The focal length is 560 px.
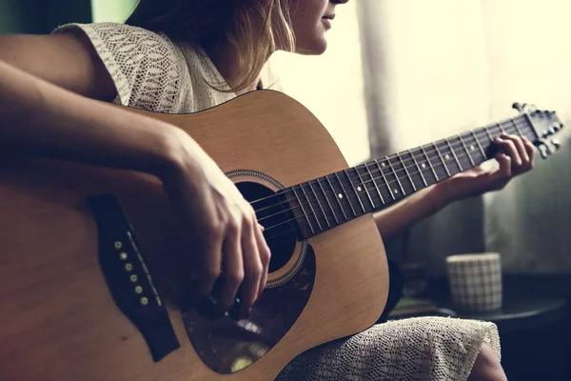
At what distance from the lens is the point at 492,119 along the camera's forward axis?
1.50 meters

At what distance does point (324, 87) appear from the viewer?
1.78 meters

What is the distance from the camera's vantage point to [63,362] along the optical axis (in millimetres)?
558

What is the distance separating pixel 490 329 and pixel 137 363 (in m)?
0.49

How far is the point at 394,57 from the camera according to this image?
166cm

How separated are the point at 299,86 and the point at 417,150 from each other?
848mm

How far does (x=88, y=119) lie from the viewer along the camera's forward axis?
1.96 feet

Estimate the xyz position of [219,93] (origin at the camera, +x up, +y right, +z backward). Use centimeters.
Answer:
(17, -12, -102)

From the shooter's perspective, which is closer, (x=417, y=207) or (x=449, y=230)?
(x=417, y=207)

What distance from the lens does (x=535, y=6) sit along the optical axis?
1405 millimetres

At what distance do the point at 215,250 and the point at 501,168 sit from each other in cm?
79

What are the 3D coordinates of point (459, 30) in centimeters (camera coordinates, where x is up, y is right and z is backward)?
(43, 47, -152)

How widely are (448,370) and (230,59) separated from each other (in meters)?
0.65

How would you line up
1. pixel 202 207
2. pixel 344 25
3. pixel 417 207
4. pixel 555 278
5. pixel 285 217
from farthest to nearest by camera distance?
pixel 344 25
pixel 555 278
pixel 417 207
pixel 285 217
pixel 202 207

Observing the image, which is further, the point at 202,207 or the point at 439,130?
the point at 439,130

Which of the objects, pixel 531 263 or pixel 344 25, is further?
pixel 344 25

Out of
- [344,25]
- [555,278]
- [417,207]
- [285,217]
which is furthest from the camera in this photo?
[344,25]

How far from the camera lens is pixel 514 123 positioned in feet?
4.00

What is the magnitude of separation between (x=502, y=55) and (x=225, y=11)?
811mm

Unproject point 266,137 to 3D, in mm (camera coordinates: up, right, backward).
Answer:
(78, -27, -829)

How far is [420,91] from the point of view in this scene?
1617 mm

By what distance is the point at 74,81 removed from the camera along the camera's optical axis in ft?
2.42

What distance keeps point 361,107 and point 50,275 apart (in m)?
1.31
